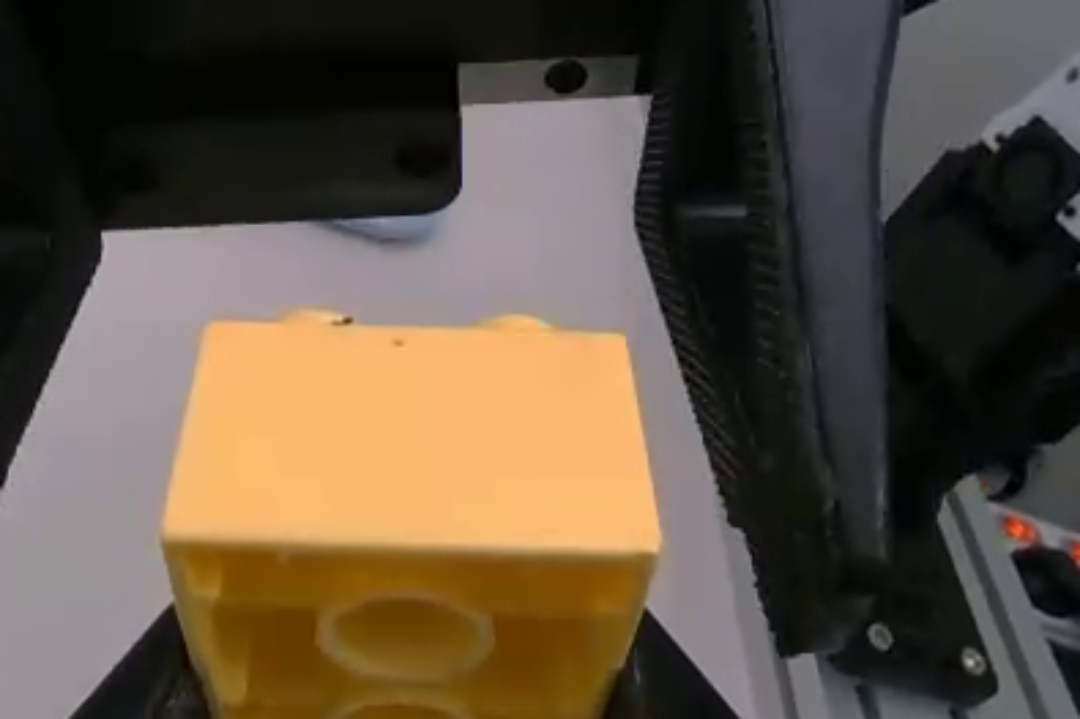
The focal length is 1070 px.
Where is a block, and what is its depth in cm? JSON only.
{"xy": [414, 534], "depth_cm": 6.5}
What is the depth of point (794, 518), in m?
0.082
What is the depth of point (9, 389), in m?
0.114
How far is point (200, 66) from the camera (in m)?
0.136
